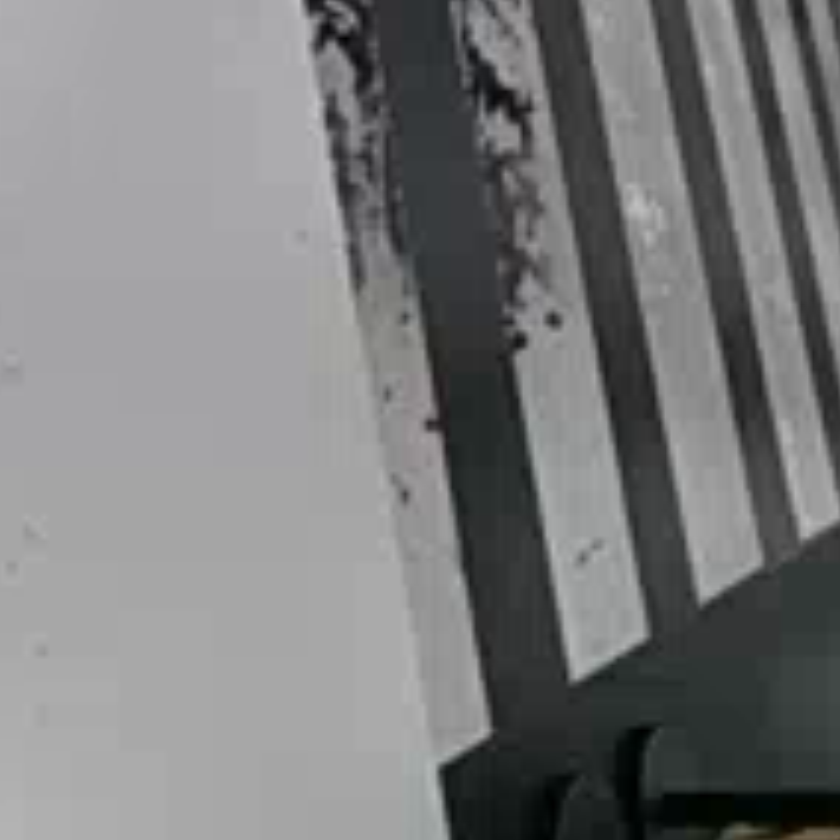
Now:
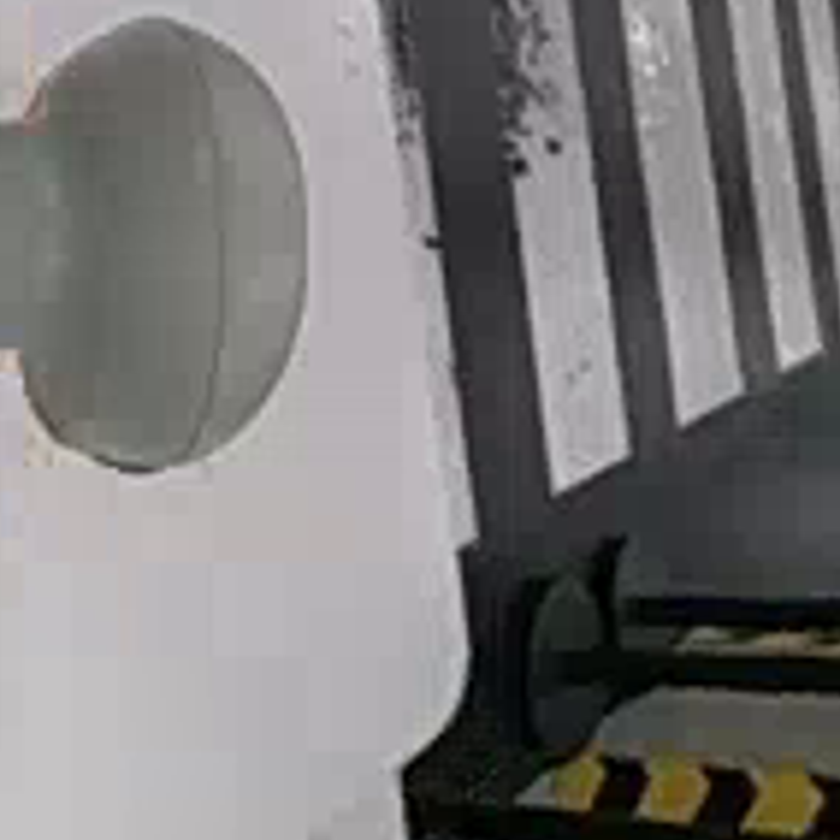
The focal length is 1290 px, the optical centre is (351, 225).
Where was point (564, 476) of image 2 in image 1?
[581, 663]
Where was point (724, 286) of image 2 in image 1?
[737, 456]
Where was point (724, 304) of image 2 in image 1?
[739, 474]
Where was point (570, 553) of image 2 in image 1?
[592, 746]
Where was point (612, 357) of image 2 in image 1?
[624, 534]
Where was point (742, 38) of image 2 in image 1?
[738, 204]
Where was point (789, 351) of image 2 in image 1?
[809, 521]
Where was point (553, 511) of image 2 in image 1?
[571, 701]
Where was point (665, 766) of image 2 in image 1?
out of view
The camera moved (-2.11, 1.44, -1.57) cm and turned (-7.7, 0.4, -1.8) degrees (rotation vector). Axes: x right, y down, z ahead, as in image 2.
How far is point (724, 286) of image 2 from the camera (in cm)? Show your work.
Same point in image 1: (737, 456)
Lens distortion: small
Without the rotation = (737, 456) rotated by (7.7, -0.4, 1.8) degrees = (717, 292)
Shift in x = 717 − 724 = -7 px, too small to triangulate
Depth ≈ 350.1 cm
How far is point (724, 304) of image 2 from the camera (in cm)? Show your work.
Same point in image 1: (739, 474)
Lens distortion: small
Without the rotation = (739, 474) rotated by (7.7, -0.4, 1.8) degrees = (717, 309)
Shift in x = 717 − 724 = -7 px, too small to triangulate
Depth ≈ 348.0 cm
